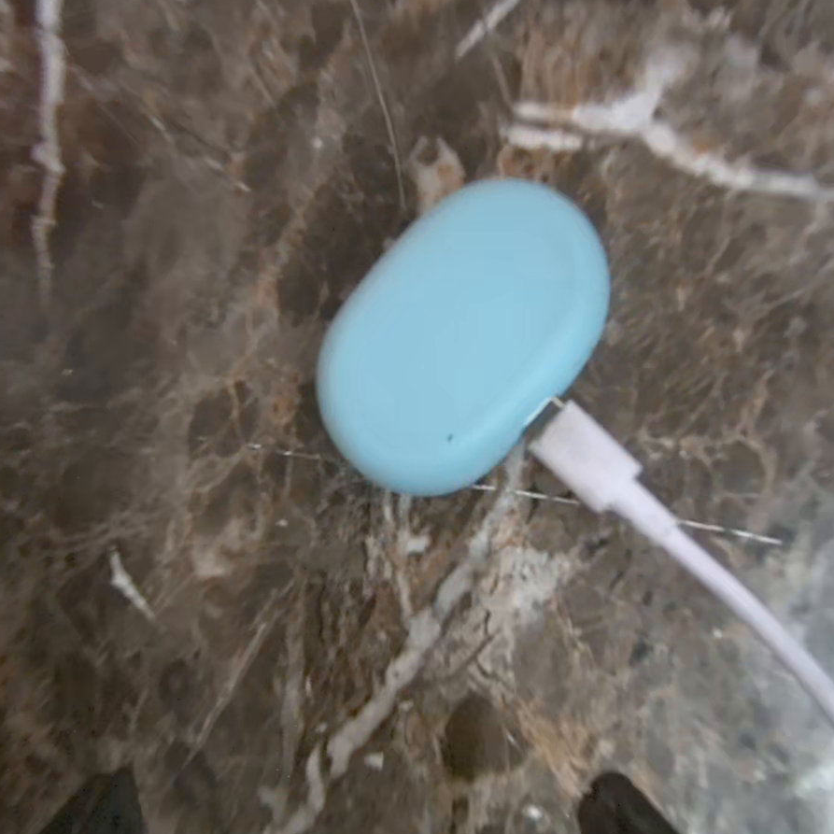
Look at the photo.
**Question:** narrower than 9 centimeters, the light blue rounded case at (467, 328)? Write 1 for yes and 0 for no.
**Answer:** 1

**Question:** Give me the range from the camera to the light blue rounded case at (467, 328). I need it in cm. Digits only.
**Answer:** 10.9

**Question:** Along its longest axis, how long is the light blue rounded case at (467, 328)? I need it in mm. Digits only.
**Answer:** 58

